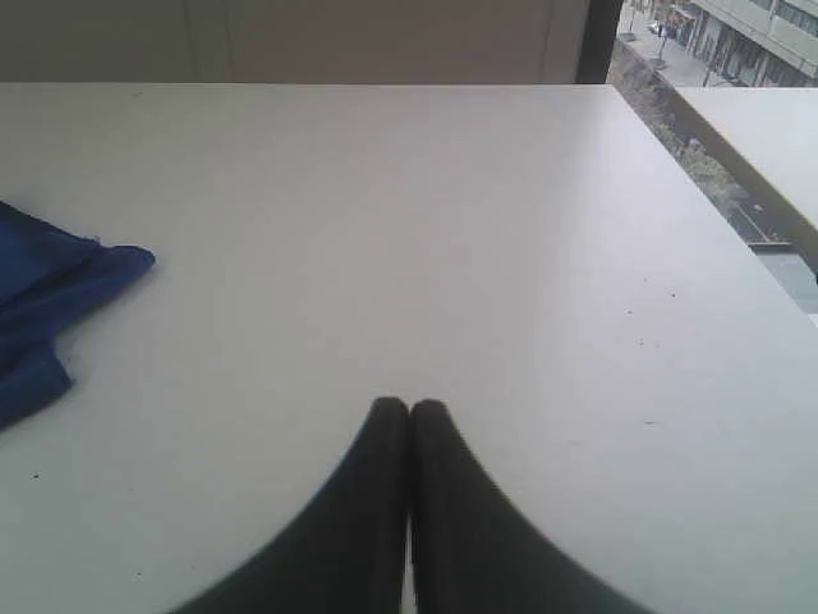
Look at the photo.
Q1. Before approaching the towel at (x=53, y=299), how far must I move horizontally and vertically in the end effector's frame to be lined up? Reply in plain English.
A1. It's 0.200 metres left and 0.066 metres down.

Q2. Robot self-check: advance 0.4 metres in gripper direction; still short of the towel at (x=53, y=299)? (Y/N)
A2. N

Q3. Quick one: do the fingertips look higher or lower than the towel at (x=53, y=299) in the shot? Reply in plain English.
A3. The fingertips are lower in the shot.

